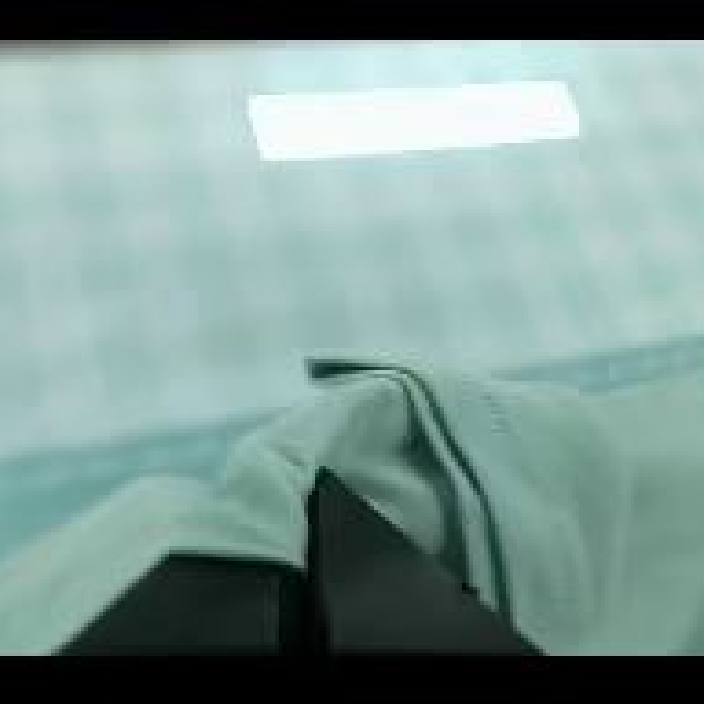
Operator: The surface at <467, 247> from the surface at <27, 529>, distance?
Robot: 16.2 inches.
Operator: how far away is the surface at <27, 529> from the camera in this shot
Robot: 21.5 inches.
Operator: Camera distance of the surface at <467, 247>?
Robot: 29.3 inches.
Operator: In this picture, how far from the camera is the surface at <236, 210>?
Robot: 27.7 inches.
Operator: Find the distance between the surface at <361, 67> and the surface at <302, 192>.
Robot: 6.0 inches.
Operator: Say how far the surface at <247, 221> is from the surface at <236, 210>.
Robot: 0.5 inches.
